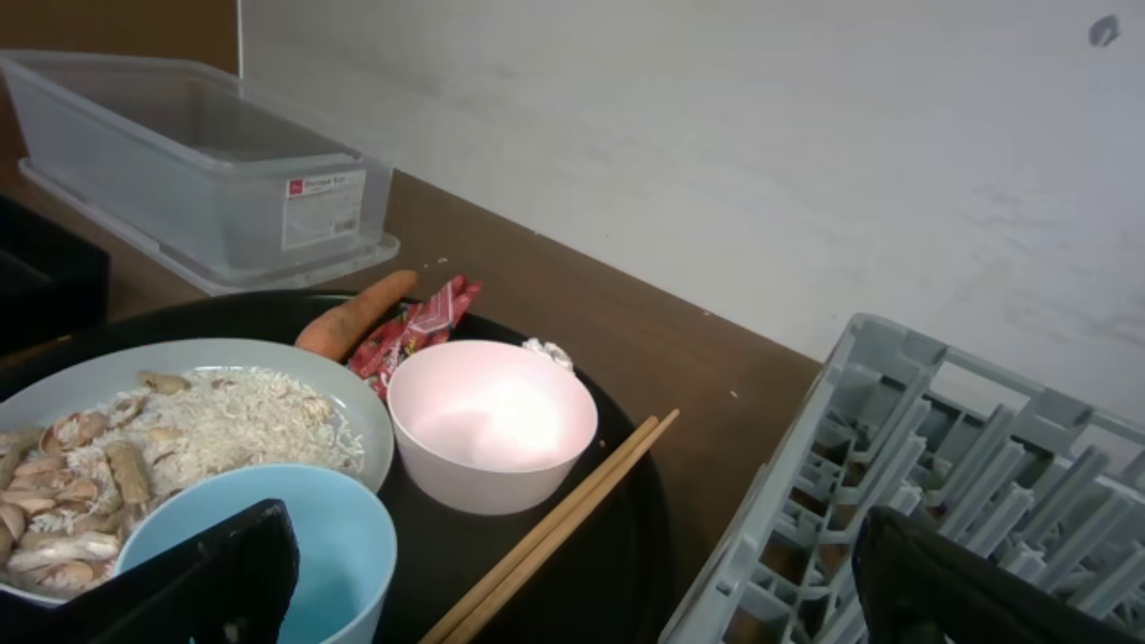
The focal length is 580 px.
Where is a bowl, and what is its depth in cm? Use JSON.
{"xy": [491, 410], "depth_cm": 38.6}
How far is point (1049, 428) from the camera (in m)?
0.43
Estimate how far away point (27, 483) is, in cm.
25.8
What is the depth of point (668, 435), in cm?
43.4
